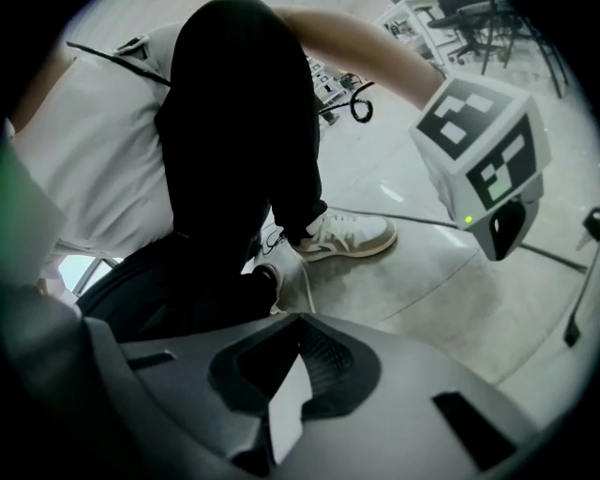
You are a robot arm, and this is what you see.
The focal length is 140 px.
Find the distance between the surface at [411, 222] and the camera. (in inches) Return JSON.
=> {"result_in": 10.1}
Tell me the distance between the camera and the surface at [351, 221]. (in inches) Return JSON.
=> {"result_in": 12.3}
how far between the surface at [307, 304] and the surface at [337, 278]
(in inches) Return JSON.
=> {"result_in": 4.0}
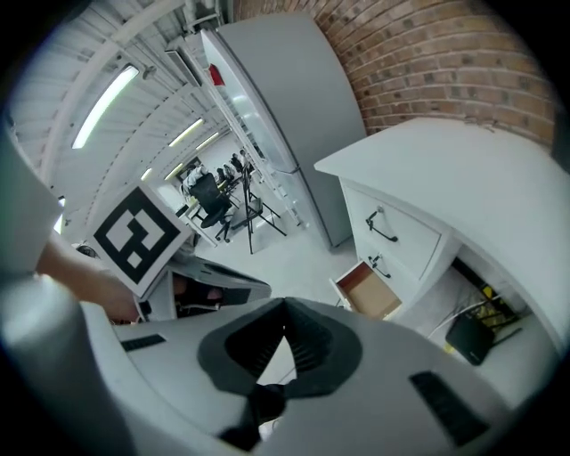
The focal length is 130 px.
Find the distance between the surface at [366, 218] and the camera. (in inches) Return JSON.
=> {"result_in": 14.8}
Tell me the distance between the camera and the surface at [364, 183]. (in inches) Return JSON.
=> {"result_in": 8.1}
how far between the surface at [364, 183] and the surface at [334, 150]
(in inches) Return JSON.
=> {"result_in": 22.5}
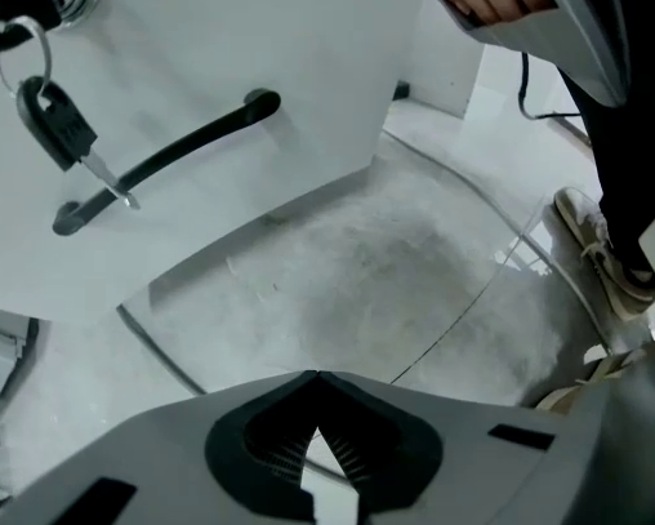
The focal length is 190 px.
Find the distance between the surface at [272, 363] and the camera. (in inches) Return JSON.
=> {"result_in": 5.6}
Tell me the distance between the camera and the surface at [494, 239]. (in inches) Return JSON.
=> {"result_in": 8.1}
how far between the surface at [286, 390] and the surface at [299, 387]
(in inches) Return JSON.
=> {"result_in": 0.3}
